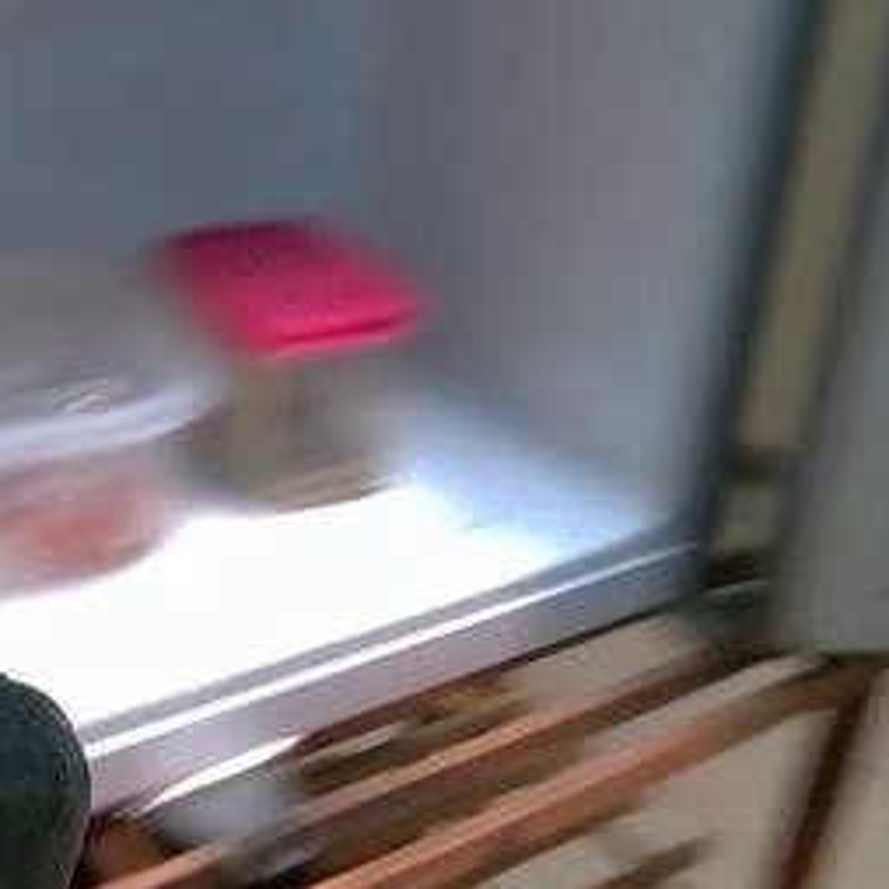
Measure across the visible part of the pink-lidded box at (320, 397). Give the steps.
True size ≈ 10.2 cm
Edge pixels: (277, 221), (346, 500)
Size in pixels = √((346 − 277)² + (500 − 221)²) = 287 px
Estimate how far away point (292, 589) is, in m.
0.461
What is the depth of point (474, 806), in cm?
44.1
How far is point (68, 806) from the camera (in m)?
0.096
